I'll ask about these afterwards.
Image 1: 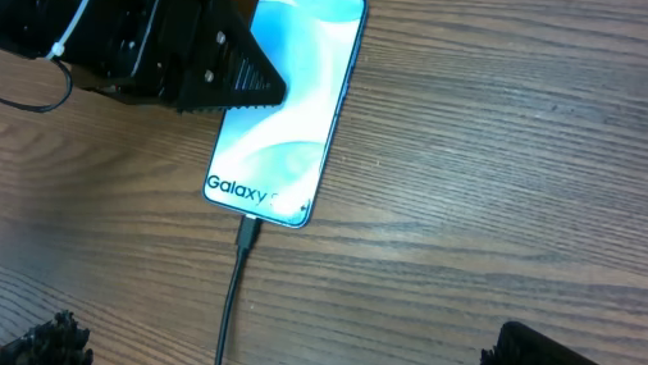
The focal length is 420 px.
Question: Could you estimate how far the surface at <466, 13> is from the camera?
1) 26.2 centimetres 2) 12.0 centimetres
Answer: 1)

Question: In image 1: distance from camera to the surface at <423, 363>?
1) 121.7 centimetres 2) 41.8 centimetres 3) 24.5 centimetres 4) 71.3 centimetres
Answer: 3)

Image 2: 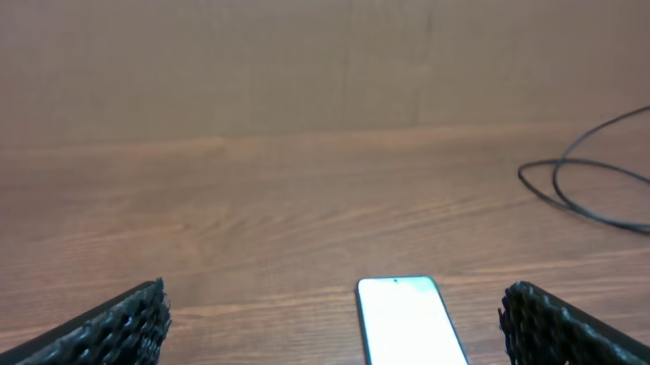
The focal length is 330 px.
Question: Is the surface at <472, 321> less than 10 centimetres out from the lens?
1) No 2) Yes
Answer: 1)

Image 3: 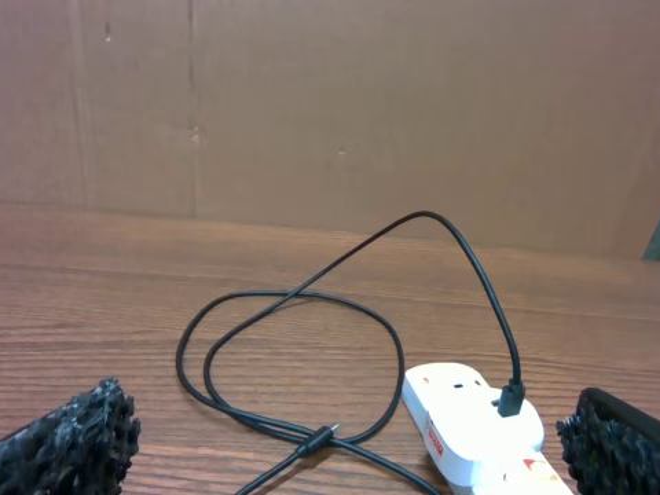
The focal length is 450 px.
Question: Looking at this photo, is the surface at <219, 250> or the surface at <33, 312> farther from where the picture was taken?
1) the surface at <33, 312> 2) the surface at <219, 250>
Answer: 2)

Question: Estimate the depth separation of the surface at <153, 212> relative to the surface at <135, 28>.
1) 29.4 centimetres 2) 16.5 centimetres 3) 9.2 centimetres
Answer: 3)

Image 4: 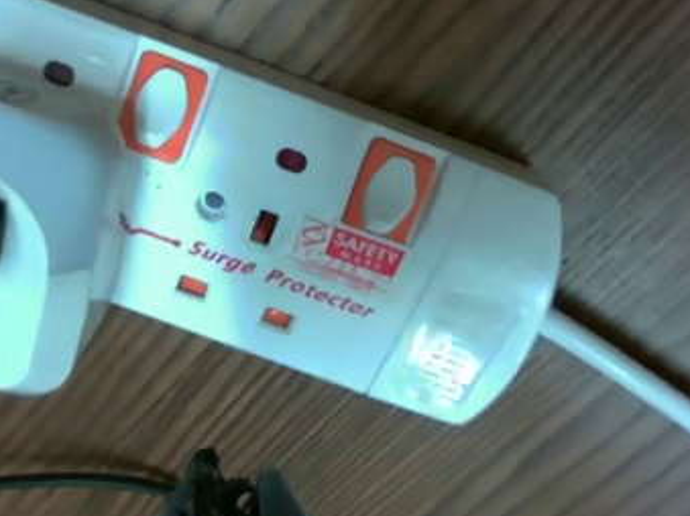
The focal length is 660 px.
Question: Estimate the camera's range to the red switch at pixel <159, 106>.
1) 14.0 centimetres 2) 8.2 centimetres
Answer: 1)

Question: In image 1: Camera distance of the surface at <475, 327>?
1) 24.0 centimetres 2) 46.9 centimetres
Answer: 1)

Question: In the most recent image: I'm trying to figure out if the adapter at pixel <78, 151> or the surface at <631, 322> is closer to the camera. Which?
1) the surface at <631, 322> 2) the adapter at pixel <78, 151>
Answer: 2)

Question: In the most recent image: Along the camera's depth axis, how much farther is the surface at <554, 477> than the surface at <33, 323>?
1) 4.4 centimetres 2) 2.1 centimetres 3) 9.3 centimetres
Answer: 3)

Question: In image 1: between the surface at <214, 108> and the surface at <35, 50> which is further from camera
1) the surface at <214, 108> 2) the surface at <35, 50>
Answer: 1)

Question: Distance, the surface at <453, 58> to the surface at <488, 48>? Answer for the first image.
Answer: 2.0 centimetres

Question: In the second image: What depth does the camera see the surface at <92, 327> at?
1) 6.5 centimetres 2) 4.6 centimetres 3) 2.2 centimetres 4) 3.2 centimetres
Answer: 1)

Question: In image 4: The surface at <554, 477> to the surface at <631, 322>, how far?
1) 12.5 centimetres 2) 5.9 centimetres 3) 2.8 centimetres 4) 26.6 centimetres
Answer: 2)

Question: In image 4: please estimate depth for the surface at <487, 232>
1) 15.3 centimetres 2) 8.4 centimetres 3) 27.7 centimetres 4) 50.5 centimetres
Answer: 1)

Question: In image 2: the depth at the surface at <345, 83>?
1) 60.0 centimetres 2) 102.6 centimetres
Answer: 1)

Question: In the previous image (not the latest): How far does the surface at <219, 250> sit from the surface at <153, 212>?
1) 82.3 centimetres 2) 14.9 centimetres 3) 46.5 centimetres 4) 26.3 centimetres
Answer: 2)

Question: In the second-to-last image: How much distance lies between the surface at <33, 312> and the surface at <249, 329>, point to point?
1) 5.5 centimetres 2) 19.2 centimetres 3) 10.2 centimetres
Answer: 2)

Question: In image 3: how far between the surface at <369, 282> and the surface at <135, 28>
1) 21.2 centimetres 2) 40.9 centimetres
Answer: 2)

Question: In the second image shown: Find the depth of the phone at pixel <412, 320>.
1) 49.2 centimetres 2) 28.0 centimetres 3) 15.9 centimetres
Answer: 2)

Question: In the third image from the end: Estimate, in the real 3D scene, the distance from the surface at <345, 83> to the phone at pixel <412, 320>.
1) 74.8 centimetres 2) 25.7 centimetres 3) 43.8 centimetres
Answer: 3)

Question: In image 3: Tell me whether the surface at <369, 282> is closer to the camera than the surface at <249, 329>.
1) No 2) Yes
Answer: 1)

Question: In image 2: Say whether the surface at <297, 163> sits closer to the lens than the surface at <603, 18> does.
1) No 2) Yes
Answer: 2)

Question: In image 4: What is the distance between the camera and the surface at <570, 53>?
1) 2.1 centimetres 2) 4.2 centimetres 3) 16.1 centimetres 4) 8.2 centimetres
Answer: 3)

